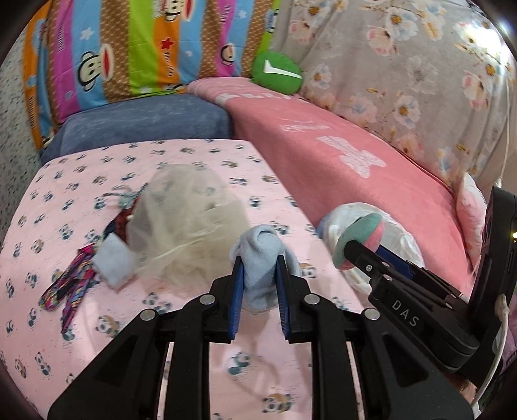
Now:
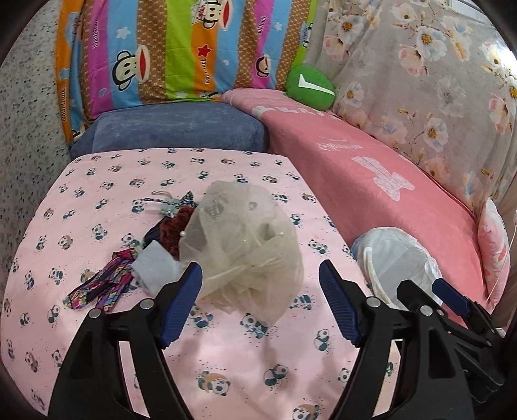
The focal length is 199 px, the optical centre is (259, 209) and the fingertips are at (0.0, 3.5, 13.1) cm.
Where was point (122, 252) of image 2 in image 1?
[85, 248]
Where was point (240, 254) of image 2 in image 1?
[183, 234]
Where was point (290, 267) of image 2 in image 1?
[232, 242]
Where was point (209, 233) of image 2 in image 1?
[154, 216]
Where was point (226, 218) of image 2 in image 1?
[171, 200]
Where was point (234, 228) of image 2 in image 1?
[178, 208]
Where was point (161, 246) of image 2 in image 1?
[117, 238]
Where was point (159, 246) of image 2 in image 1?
[115, 237]
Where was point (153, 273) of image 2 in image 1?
[111, 265]
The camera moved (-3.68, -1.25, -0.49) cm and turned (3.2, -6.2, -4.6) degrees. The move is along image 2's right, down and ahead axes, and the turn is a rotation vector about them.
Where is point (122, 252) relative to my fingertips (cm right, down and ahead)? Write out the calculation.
In image 1: (85, 248)
Lens distortion: too large to triangulate
Estimated depth ≈ 22.3 cm
Right of the camera ≈ -18.9 cm
Down from the camera ≈ 5.9 cm
From the fingertips = (right, down, depth) - fingertips = (-18.9, 5.9, 22.3) - (0.0, 3.5, 13.1) = (-18.9, 2.4, 9.2) cm
Between the fingers? no
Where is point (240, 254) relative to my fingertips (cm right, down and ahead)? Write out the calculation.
In image 1: (183, 234)
Lens distortion: too large to triangulate
Estimated depth ≈ 21.0 cm
Right of the camera = (x - centre x) × depth / focal length = (240 - 259) × 21.0 / 199 = -2.0 cm
Down from the camera = (y - centre y) × depth / focal length = (254 - 209) × 21.0 / 199 = 4.7 cm
From the fingertips = (right, down, depth) - fingertips = (-2.0, 4.7, 21.0) - (0.0, 3.5, 13.1) = (-2.0, 1.2, 7.9) cm
Between the fingers? no
